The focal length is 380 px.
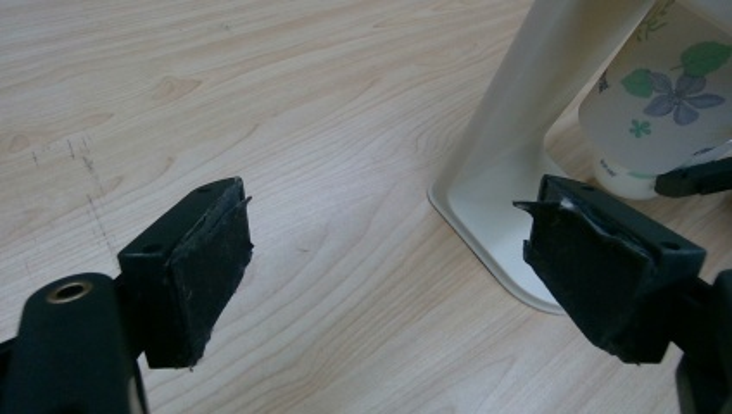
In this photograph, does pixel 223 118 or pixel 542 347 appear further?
pixel 223 118

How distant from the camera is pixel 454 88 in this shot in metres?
0.330

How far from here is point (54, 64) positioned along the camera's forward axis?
280 millimetres

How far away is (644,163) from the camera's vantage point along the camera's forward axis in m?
0.161

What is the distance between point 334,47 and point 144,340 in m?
0.313

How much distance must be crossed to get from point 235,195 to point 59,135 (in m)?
0.232

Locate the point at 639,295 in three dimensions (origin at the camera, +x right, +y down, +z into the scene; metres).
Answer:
(0.052, 0.017, 0.070)

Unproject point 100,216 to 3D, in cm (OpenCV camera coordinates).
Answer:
(-16.0, 0.6, 22.5)

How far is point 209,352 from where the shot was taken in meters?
0.196

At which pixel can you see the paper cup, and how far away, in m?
(656, 104), 0.145 m

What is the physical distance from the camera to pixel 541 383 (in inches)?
8.34

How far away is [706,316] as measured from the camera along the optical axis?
0.209 ft

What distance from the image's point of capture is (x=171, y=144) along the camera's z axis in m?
0.259

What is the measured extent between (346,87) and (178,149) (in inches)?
5.48

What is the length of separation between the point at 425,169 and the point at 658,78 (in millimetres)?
154

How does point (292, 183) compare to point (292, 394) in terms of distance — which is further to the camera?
point (292, 183)

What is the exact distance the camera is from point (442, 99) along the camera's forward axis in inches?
12.64
